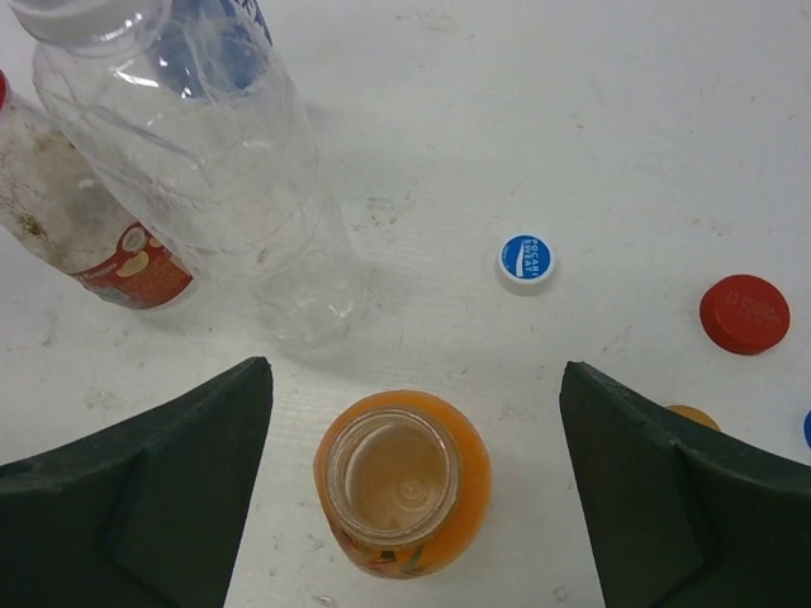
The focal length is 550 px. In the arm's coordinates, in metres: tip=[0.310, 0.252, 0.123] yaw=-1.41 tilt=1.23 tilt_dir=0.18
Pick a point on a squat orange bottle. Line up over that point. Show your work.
Squat orange bottle: pixel (402, 461)
Where the gripper would land: (419, 387)
Gap right in the image ~ -0.005 m
Gap up in the image ~ -0.023 m
Image right, in the arm's axes = (cos(yaw), sin(yaw)) = (cos(-1.41), sin(-1.41)) = (0.160, -0.987)
Image up, in the arm's axes = (-sin(yaw), cos(yaw)) = (0.987, 0.160)
Move = gap right * image right + gap up * image up = -0.005 * (0.160, -0.987) + (-0.023) * (0.987, 0.160) = (-0.024, 0.001) m
Goal = tip + move = (0.310, 0.252) + (-0.024, 0.001) = (0.286, 0.253) m
Distance to move = sqrt((-0.024)**2 + 0.001**2) = 0.024 m
Lined up before moving (within 0.02 m)? 0.024 >= 0.02, so no
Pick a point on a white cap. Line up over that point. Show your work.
White cap: pixel (85, 24)
Where the gripper would land: (419, 387)
Gap right in the image ~ -0.066 m
Gap up in the image ~ 0.058 m
Image right, in the arm's axes = (cos(yaw), sin(yaw)) = (cos(-1.41), sin(-1.41)) = (0.160, -0.987)
Image up, in the arm's axes = (-sin(yaw), cos(yaw)) = (0.987, 0.160)
Move = gap right * image right + gap up * image up = -0.066 * (0.160, -0.987) + 0.058 * (0.987, 0.160) = (0.047, 0.074) m
Goal = tip + move = (0.310, 0.252) + (0.047, 0.074) = (0.357, 0.326) m
Distance to move = sqrt(0.047**2 + 0.074**2) = 0.088 m
Lined up before moving (within 0.02 m)? 0.088 >= 0.02, so no
